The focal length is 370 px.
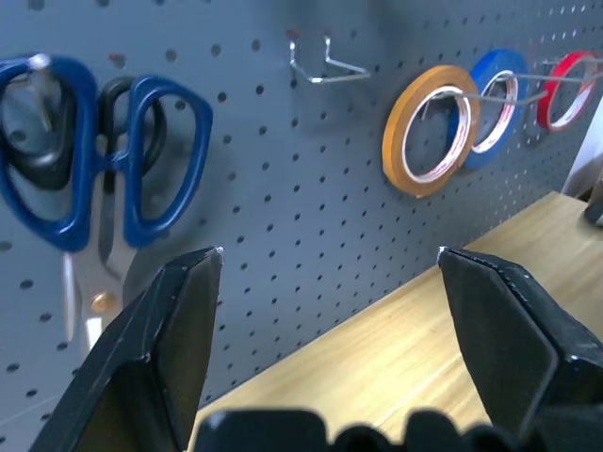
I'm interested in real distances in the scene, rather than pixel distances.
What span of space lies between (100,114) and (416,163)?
10.26 inches

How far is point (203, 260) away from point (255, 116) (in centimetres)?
15.1

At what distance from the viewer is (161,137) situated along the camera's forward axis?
17.2cm

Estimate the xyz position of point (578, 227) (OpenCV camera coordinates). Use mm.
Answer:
(391, -1, 517)

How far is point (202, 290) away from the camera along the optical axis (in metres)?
0.087

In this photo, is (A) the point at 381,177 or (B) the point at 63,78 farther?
(A) the point at 381,177

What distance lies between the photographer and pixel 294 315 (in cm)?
32.5

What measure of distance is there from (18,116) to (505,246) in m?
0.508

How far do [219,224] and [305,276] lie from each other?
0.101 meters

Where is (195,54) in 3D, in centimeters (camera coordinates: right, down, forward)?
(-5.4, -8.8, 18.7)

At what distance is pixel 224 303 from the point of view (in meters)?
0.272

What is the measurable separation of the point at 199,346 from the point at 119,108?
12.2 cm

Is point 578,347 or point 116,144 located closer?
point 578,347

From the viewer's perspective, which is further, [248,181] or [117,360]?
[248,181]

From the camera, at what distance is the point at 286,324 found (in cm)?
32.4

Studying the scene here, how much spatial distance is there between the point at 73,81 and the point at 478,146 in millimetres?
365

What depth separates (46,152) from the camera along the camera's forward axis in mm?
150

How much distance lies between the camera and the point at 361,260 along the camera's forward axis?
351 millimetres

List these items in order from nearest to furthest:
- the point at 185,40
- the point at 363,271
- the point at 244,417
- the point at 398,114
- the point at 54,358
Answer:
the point at 244,417 → the point at 185,40 → the point at 54,358 → the point at 398,114 → the point at 363,271

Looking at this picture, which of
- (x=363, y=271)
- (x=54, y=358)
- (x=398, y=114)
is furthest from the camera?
(x=363, y=271)

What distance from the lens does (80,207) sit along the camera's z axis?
6.10 inches

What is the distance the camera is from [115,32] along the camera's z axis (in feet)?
0.532

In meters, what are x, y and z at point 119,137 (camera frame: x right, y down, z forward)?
(-0.077, -0.038, 0.157)
